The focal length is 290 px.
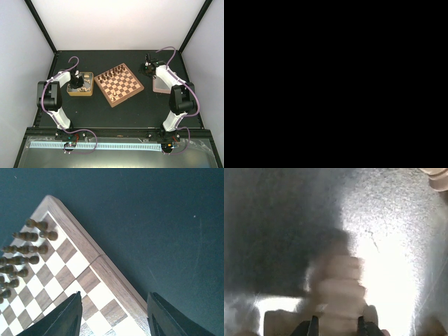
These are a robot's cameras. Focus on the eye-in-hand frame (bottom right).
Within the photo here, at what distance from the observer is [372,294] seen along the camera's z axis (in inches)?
4.64

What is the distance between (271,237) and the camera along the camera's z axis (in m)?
0.101

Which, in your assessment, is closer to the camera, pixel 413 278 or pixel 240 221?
pixel 240 221

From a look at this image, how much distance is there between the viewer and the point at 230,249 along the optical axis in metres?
0.100

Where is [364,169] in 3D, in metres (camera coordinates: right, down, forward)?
(0.010, -0.029, 0.100)

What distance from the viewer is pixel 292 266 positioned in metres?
0.107

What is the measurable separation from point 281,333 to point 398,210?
0.064 meters

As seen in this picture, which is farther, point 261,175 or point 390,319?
point 390,319

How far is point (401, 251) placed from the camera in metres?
0.114

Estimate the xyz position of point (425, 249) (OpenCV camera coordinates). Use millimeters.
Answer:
(36, -1, 117)

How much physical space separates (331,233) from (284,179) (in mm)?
25

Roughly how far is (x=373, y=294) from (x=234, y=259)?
0.181 feet

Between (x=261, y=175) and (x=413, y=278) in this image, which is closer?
(x=261, y=175)

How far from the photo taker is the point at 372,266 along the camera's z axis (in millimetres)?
114

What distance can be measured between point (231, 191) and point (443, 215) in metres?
0.079

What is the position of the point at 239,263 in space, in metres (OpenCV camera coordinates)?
(-0.034, 0.004, 0.102)

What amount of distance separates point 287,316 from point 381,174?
6.4 cm

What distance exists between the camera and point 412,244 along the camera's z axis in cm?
11.5

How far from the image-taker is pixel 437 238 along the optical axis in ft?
0.381

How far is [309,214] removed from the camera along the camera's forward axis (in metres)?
0.102

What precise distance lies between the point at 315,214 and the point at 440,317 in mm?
73
